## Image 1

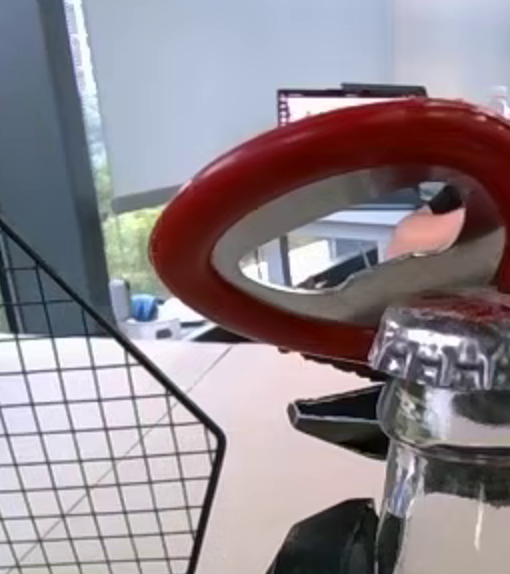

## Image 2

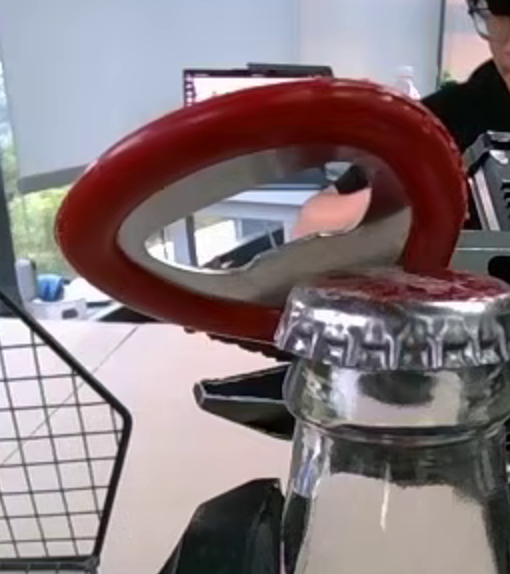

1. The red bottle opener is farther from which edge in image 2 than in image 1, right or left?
Right.
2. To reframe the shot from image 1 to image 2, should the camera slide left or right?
Right.
